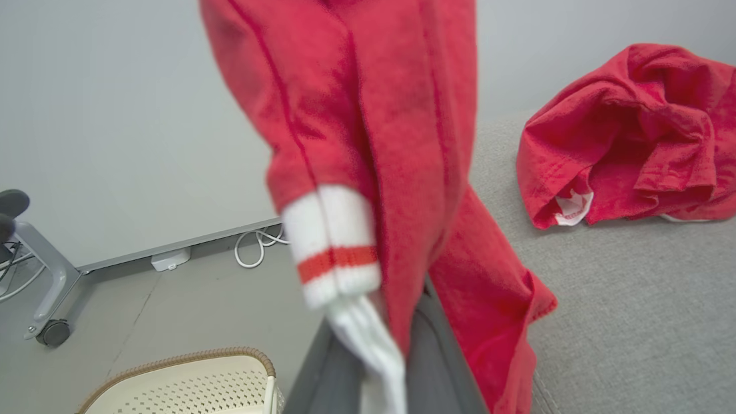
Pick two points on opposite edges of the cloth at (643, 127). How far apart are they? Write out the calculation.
Physical span ≈ 12.7 cm
Opposite edges: (640, 44), (648, 216)
Apparent span = √((648 − 640)² + (216 − 44)²) = 172 px
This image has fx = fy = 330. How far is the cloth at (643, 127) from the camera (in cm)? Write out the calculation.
Depth = focal length × physical span / apparent span = 330 × 12.7 / 172 = 24.4 cm
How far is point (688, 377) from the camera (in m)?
0.175
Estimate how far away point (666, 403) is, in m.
0.170
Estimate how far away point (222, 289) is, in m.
0.793
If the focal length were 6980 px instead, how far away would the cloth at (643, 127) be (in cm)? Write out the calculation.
Depth = focal length × physical span / apparent span = 6980 × 12.7 / 172 = 515.4 cm
